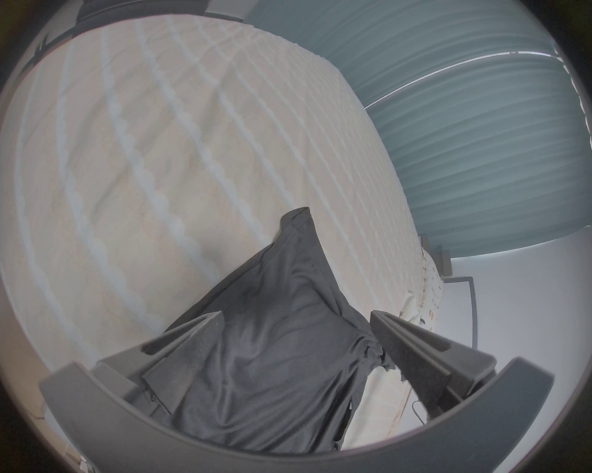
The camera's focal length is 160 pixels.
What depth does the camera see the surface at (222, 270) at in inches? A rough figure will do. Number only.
6
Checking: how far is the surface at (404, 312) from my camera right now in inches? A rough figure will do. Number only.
20
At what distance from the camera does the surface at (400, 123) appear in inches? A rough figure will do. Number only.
37
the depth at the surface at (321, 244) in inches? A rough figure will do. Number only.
11
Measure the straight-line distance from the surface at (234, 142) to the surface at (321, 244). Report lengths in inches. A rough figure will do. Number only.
8
